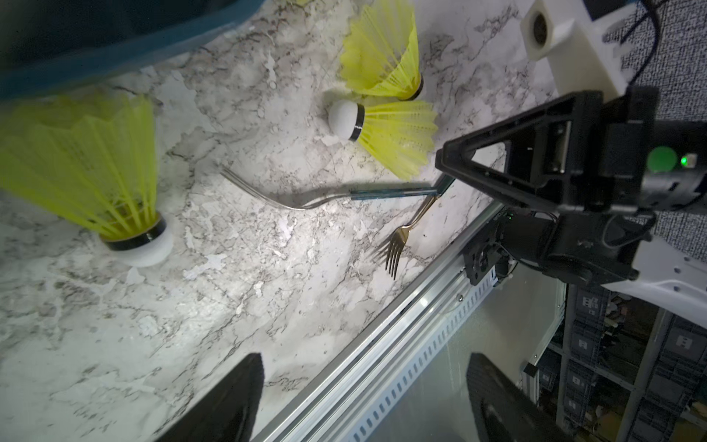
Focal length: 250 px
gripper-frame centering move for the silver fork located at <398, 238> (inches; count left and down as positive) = -1.7, 1.8
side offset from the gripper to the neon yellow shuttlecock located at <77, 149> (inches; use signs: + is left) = 4.2
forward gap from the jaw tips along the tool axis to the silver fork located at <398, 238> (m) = 0.174
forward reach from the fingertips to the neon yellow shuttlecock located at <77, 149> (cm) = 3.2
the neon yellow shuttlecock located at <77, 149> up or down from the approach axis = up
